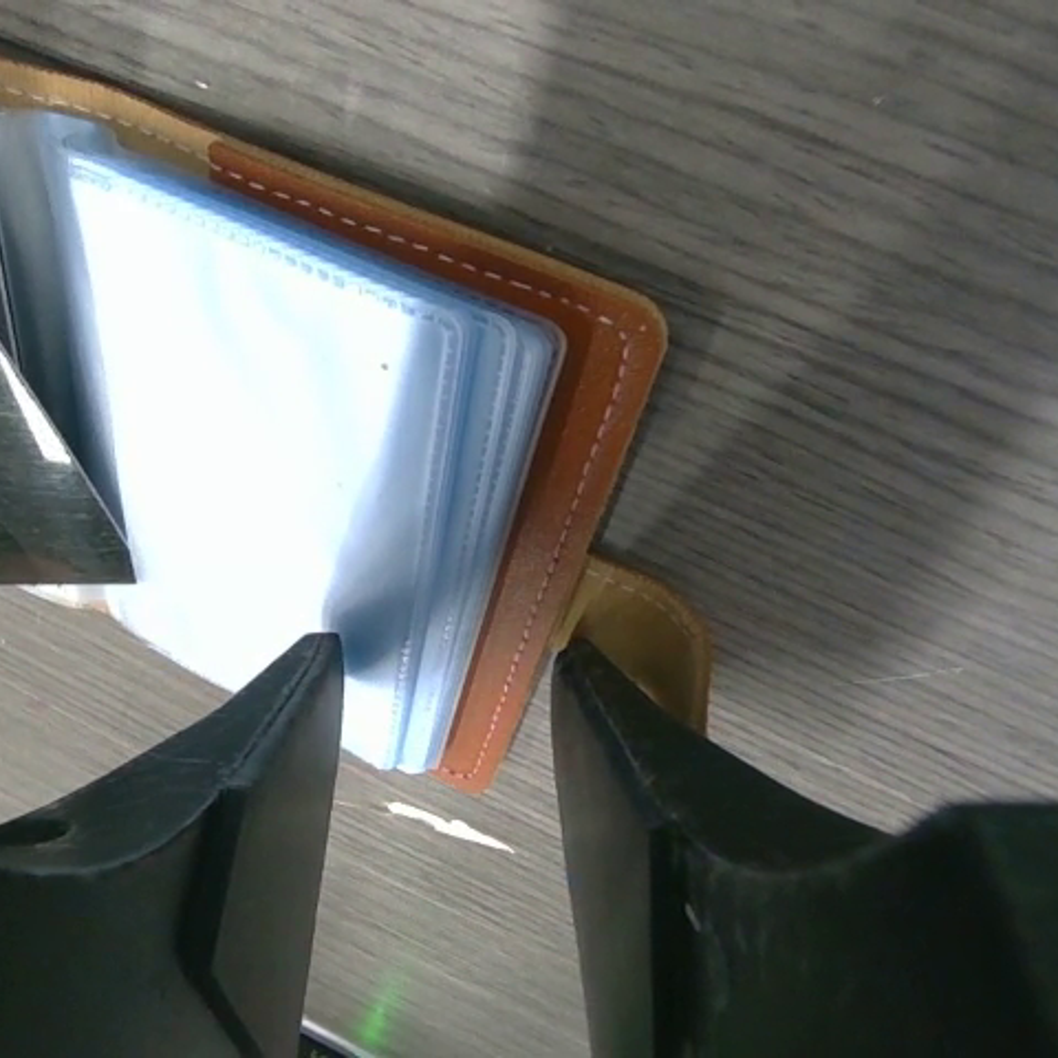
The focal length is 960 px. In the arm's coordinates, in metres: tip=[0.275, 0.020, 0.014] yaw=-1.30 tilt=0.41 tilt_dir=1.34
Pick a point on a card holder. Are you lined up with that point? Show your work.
Card holder: pixel (508, 406)
Going straight down, the gripper lands at: (441, 656)
Gap right in the picture ≈ 0.012 m
Gap up in the picture ≈ 0.052 m
Picture right, in the arm's axes = (cos(yaw), sin(yaw)) = (cos(-1.30), sin(-1.30)) = (0.267, -0.964)
Picture up, in the arm's axes = (-sin(yaw), cos(yaw)) = (0.964, 0.267)
Move = gap right * picture right + gap up * picture up = 0.012 * (0.267, -0.964) + 0.052 * (0.964, 0.267) = (0.053, 0.002) m
New position = tip + move = (0.275, 0.020) + (0.053, 0.002) = (0.328, 0.022) m
Distance to move = sqrt(0.053^2 + 0.002^2) = 0.053 m
Lined up (within 0.02 m)? 0.053 >= 0.02, so no
